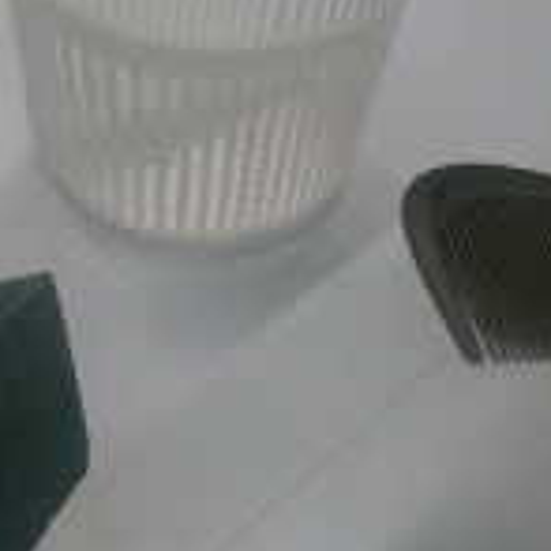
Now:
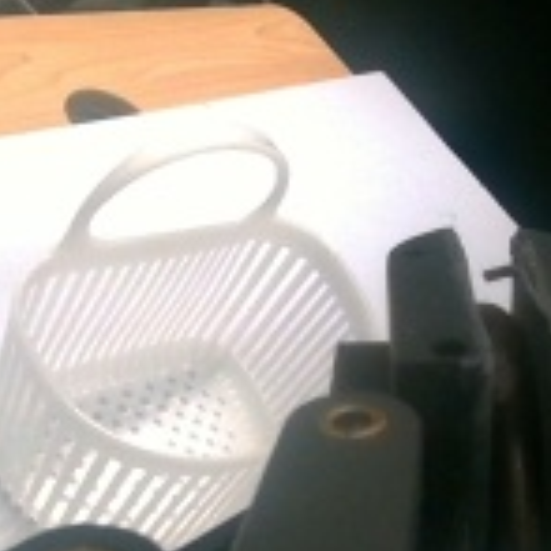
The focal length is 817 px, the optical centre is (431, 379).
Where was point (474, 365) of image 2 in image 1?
moved
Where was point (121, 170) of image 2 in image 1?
out of view
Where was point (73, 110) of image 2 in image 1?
out of view
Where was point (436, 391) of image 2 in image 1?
moved
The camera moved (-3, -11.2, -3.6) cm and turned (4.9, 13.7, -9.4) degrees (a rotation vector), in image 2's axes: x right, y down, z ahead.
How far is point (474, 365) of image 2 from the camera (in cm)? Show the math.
Same point in image 1: it moved, so can't triangulate
Depth ≈ 8.9 cm
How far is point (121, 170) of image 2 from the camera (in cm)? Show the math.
Same point in image 1: out of view, so can't triangulate
Depth ≈ 24.9 cm
